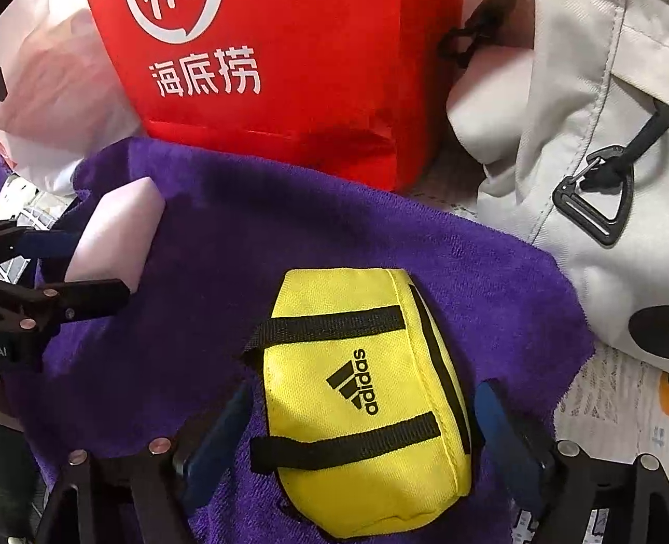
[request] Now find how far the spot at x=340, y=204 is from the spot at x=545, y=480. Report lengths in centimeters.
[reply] 13.8cm
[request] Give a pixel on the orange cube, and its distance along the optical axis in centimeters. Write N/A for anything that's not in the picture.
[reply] N/A
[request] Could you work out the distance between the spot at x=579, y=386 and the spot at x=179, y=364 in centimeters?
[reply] 20.6cm
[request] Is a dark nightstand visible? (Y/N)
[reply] N
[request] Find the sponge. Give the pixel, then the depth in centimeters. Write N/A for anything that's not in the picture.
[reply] x=119, y=232, 15.9cm
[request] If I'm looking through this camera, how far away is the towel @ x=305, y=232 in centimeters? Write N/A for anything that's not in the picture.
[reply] 16.9cm
